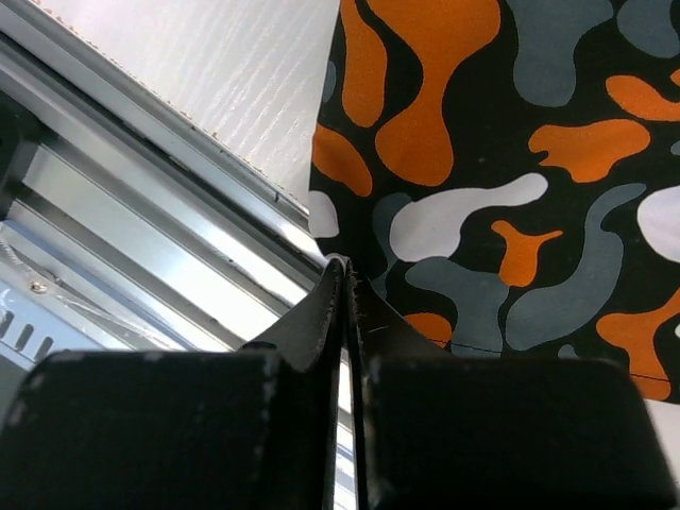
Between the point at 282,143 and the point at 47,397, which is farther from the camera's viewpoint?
the point at 282,143

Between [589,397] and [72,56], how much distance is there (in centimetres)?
23.9

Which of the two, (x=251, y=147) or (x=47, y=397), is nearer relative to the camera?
(x=47, y=397)

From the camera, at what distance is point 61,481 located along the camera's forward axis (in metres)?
0.032

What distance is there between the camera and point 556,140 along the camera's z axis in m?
0.175

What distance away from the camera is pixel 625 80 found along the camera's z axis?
164 mm

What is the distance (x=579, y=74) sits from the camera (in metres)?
0.166

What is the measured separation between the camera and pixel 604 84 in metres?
0.166

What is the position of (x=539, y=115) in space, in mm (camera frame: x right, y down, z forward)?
(84, -60, 172)

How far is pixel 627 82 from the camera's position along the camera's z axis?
0.540 ft

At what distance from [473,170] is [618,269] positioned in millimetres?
80

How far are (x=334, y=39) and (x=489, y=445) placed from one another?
0.178 meters

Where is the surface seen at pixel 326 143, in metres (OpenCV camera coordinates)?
(-0.004, -0.051, 0.184)

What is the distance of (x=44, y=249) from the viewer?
0.215 m

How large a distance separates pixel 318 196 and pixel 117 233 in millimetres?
104

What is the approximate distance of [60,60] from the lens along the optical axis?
0.641ft
